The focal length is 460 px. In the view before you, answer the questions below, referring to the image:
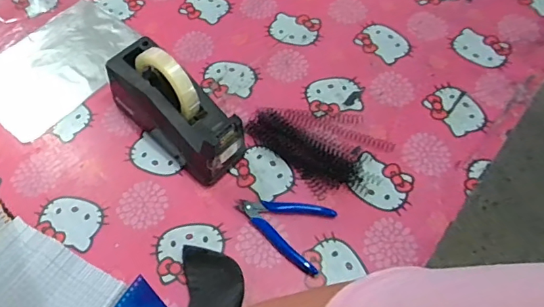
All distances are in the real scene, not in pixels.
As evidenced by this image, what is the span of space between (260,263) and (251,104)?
0.764ft

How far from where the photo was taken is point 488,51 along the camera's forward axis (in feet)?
2.656

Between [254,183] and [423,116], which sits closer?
[254,183]

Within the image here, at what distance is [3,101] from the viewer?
639mm

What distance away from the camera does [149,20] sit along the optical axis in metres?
0.757

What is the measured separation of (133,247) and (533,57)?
2.220 feet

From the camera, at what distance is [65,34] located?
2.358ft

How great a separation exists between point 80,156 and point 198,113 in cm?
18.2

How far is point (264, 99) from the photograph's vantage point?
0.695 metres

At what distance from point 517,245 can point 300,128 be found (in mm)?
1186

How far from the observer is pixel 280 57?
2.459 ft

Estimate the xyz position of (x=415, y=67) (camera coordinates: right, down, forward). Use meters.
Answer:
(0.214, -0.135, 0.766)

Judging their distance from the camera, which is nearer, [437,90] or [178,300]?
[178,300]

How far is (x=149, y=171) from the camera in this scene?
0.617 m

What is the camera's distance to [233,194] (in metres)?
0.618

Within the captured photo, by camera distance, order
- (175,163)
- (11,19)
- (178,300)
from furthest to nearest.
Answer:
(11,19) → (175,163) → (178,300)

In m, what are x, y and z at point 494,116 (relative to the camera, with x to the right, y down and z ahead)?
(0.306, -0.056, 0.734)

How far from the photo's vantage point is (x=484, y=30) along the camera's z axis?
827mm

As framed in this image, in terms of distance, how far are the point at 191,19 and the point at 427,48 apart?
38.7 centimetres

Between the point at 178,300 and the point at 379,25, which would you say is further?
the point at 379,25

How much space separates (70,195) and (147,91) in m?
0.175

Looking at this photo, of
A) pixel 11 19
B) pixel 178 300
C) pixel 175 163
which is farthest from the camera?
pixel 11 19

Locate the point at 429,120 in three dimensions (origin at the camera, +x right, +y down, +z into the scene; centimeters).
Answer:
(21.7, -4.9, 72.0)
